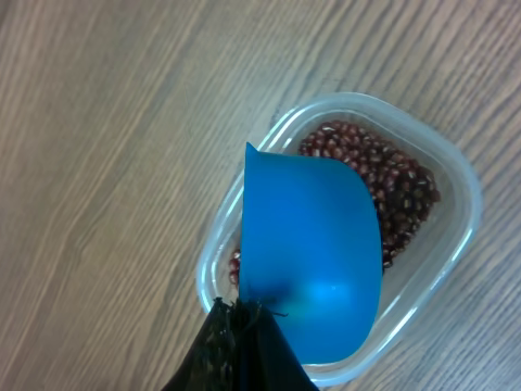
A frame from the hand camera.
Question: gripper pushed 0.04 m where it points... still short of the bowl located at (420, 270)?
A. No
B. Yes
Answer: B.

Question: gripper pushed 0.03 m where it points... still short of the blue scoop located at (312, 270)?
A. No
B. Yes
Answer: A.

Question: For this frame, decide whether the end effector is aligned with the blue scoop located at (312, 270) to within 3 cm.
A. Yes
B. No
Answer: A.

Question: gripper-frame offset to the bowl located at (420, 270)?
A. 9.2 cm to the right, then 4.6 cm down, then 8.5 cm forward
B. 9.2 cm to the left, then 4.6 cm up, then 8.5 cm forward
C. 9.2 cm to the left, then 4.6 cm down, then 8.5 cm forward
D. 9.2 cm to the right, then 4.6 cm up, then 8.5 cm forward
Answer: A.

